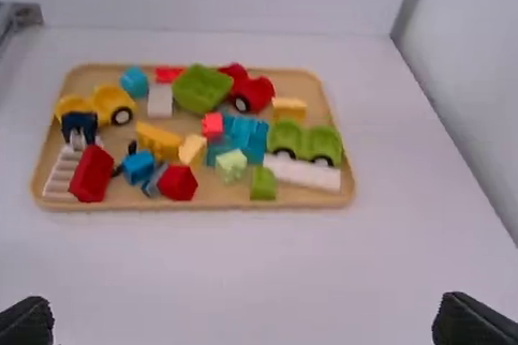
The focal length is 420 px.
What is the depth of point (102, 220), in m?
0.46
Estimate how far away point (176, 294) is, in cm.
40.8
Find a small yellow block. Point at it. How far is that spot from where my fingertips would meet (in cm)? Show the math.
Where the fingertips would meet: at (246, 318), depth ≈ 9.5 cm
Small yellow block: at (286, 108), depth ≈ 57.2 cm
Ahead = object depth − fingertip depth = 57.2 − 9.5 = 47.7 cm
Right of the fingertips ≈ 5.8 cm
Down from the fingertips ≈ -11.1 cm
Straight-line distance = √(ahead² + right² + down²) = √(47.7² + 5.8² + (-11.1)²) = 49.3 cm
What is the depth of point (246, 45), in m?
0.72
